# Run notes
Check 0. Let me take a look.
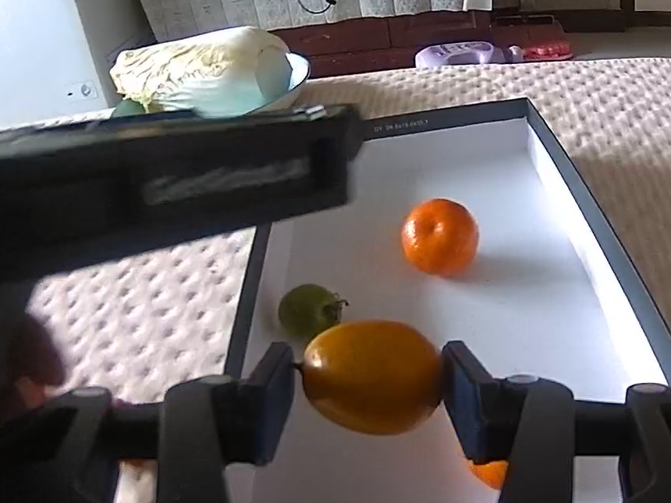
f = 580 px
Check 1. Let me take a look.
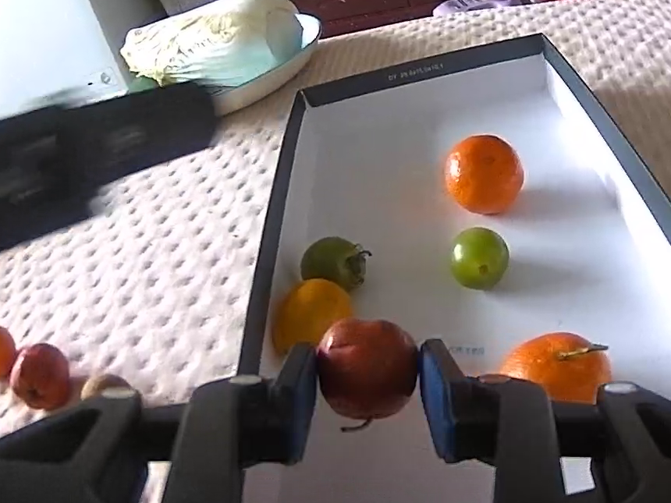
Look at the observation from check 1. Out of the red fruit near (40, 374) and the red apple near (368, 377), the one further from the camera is the red fruit.
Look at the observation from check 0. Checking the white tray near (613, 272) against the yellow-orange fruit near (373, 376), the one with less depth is the yellow-orange fruit.
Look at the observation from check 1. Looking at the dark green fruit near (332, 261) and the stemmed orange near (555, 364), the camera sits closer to the stemmed orange.
